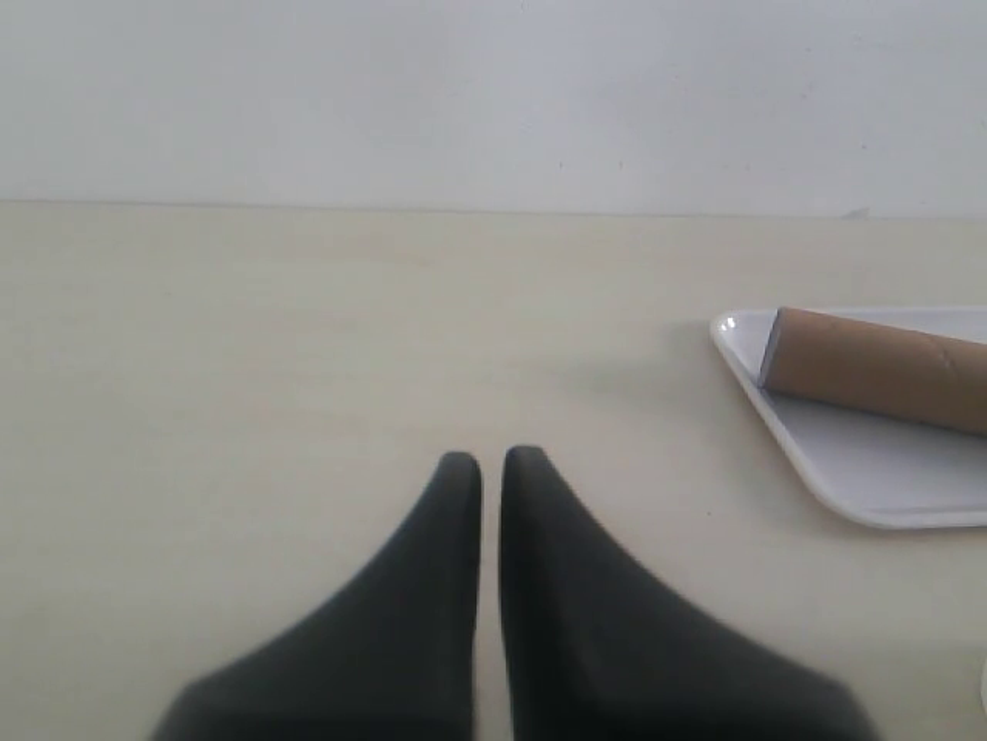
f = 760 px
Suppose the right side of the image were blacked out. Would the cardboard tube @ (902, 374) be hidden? yes
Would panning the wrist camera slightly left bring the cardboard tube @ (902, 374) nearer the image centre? no
